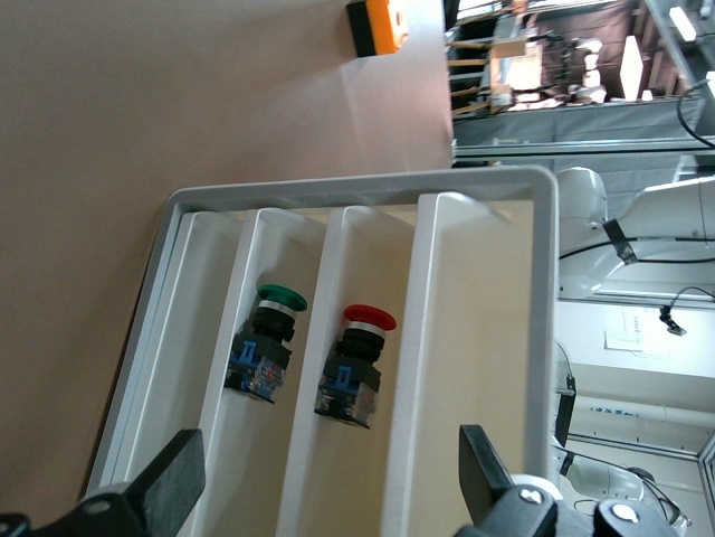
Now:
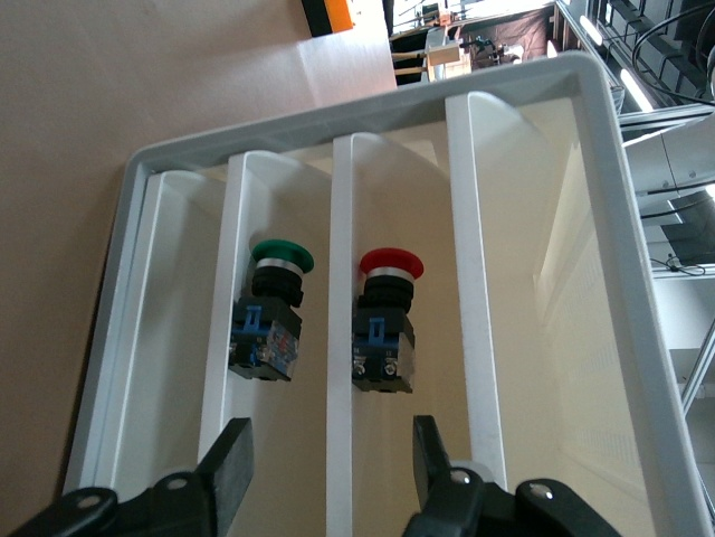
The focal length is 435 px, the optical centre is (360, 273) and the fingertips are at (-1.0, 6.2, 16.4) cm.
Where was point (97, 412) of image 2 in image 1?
[125, 405]
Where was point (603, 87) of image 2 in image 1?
[552, 203]
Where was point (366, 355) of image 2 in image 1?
[332, 396]
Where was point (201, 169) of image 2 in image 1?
[227, 211]
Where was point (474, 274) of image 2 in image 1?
[412, 355]
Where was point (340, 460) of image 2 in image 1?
[295, 478]
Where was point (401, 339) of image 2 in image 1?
[361, 387]
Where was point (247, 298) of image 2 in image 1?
[246, 333]
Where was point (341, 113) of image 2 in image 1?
[339, 189]
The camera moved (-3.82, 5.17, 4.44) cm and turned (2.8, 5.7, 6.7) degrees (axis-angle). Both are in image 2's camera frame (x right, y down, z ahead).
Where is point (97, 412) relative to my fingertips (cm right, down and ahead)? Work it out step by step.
In image 1: (125, 405)
Lens distortion: small
Without the rotation = (125, 405) rotated by (-2.8, -5.7, -6.7) degrees = (81, 469)
Disparity in y = 469 - 412 = 57 px
Pixels from centre = 469 - 273 = 196 px
Depth = (focal length * move down - pixels from centre * move ahead) / disparity = (435 * 5.17 - 196 * 4.44) / 57 = (2248.95 - 870.24) / 57 = 1378.71 / 57 = 24.2 cm
Right of the camera ~ -14.8 cm
Down from the camera ~ 7.8 cm
From the fingertips = (right, down, depth) - fingertips = (-14.8, 7.8, 24.2) - (-1.0, 6.2, 16.4) = (-13.8, 1.6, 7.8) cm
If I closed now, would that point be between the fingertips? no
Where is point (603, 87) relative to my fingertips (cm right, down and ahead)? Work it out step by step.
In image 1: (552, 203)
Lens distortion: small
Without the rotation = (552, 203) rotated by (-2.8, -5.7, -6.7) degrees = (493, 208)
Disparity in y = 208 - 87 = 121 px
Pixels from centre = 208 - 273 = -65 px
Depth = (focal length * move down - pixels from centre * move ahead) / disparity = (435 * 5.17 - (-65) * 4.44) / 121 = (2248.95 - (-288.6)) / 121 = 2537.55 / 121 = 21.0 cm
Right of the camera ~ 11.9 cm
Down from the camera ~ -9.1 cm
From the fingertips = (right, down, depth) - fingertips = (11.9, -9.1, 21.0) - (-1.0, 6.2, 16.4) = (12.9, -15.3, 4.6) cm
If I closed now, would that point be between the fingertips? no
